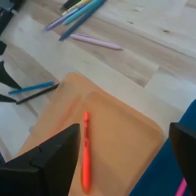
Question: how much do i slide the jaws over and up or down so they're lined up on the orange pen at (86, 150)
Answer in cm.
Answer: 4.8 centimeters to the left / 13.6 centimeters down.

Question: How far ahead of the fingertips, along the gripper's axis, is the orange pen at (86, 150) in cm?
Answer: 16.1 centimeters.

